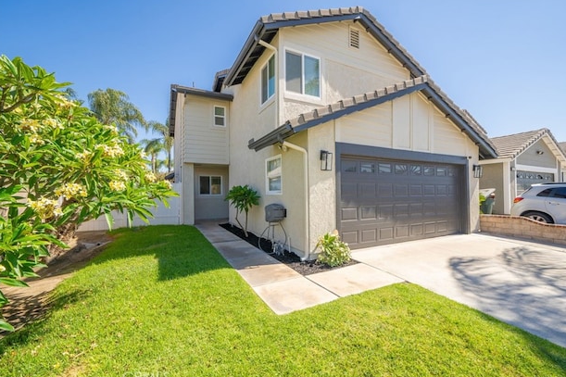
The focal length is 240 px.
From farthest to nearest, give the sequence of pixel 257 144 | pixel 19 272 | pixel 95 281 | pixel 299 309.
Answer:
pixel 257 144, pixel 95 281, pixel 299 309, pixel 19 272

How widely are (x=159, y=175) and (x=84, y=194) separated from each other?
28.3 metres

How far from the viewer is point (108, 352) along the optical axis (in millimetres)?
2850

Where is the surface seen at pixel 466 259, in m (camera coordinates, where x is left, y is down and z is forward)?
(-4.81, 1.87, 6.16)

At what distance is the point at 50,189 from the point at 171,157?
3434 cm

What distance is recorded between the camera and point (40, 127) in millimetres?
3579

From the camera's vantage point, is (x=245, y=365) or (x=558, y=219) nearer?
(x=245, y=365)

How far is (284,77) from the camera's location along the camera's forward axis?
6871 mm

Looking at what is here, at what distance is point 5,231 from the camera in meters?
2.48

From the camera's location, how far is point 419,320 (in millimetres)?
3289

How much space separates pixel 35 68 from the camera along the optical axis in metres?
3.09

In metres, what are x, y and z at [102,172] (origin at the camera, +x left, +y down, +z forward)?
(2.59, -0.23, 3.42)

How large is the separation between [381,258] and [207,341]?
4832mm

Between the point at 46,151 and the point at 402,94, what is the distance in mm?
8313

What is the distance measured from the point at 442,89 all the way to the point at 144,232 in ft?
42.5

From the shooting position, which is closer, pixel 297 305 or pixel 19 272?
pixel 19 272

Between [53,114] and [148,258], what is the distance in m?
3.93

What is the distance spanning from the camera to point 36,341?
3134mm

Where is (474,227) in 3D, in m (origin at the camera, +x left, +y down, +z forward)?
(-7.74, 1.56, 9.46)

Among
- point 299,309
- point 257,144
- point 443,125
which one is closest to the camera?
point 299,309

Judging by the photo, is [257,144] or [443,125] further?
[443,125]

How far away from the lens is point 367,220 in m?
7.23

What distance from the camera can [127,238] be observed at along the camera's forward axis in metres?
9.29
